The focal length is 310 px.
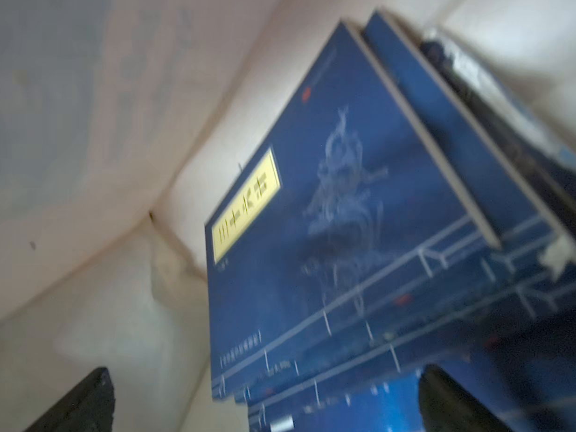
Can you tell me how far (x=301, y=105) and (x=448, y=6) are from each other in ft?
0.237

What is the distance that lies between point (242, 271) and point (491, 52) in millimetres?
142

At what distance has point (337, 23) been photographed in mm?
157

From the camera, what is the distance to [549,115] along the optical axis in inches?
4.56

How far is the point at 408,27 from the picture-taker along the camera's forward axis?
14.4cm

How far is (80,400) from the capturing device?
7.7 centimetres

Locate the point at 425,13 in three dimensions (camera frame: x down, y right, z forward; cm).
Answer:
(-8.0, 5.8, 13.8)

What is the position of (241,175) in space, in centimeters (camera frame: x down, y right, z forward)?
(-2.4, -3.1, 19.8)

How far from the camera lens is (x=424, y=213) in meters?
0.104

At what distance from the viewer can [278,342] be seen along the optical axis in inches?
5.41

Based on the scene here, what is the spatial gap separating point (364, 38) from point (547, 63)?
6.7cm

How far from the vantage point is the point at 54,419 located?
69 mm

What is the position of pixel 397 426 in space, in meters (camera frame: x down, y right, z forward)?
(0.071, 0.039, 0.119)

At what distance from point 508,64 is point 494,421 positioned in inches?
4.34

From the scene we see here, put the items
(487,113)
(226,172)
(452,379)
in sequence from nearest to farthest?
(452,379) < (487,113) < (226,172)

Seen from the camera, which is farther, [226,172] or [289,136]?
[226,172]

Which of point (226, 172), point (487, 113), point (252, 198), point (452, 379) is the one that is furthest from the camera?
point (226, 172)

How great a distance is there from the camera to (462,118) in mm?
106

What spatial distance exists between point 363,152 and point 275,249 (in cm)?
6.1

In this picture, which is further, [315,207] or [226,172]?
[226,172]

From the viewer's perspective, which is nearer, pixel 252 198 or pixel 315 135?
pixel 315 135

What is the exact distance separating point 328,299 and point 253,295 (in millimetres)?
50

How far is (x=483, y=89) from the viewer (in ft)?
0.384
